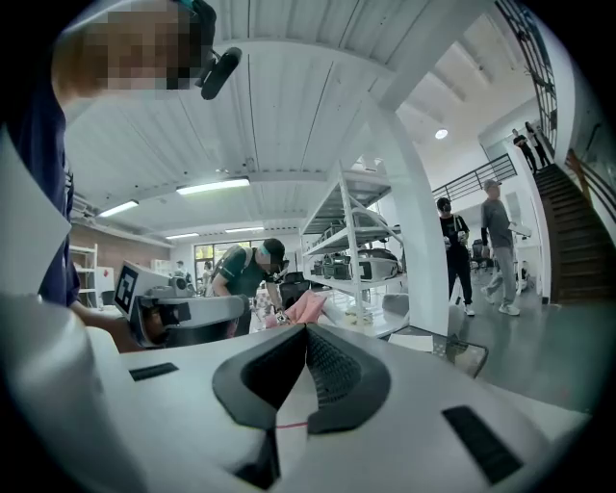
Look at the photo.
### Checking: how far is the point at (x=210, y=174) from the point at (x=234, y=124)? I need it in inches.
41.5 in

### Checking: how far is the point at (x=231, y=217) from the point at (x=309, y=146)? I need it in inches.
109.6 in

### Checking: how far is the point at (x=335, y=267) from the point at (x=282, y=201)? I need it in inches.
97.2 in

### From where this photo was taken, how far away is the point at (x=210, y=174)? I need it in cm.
197.0 cm

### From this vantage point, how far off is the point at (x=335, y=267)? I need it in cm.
154.9 cm

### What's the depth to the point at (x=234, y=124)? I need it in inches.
49.9 in

